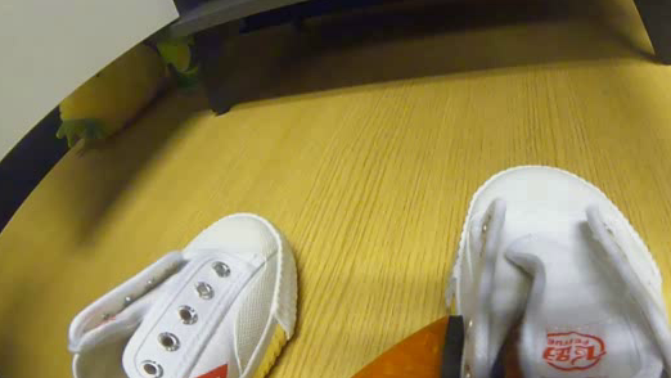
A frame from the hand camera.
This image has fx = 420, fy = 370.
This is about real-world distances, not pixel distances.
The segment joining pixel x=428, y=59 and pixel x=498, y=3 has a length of 187 millimeters.
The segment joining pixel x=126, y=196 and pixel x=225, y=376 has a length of 301 millimeters.
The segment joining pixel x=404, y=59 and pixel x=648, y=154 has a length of 276 millimeters.
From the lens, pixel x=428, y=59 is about 392 millimeters away.
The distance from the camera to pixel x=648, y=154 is 201 millimeters.
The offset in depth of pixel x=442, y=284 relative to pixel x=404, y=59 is -203 millimeters.
